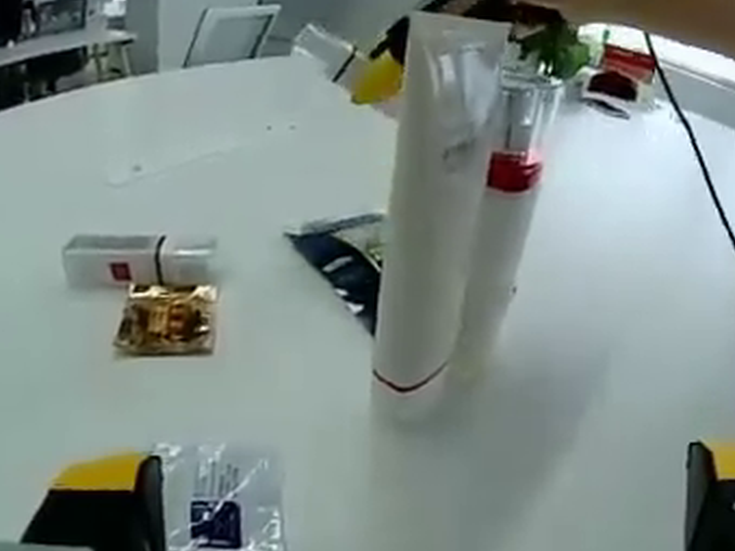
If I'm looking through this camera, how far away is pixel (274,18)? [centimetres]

Around 129.6 centimeters

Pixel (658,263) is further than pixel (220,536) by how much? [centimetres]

Around 21.8 centimeters

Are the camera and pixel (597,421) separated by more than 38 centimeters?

No

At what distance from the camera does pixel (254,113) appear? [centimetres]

Around 65.2 centimeters

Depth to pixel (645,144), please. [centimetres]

Around 78.5 centimeters

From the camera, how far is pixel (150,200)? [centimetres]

Around 40.4 centimeters

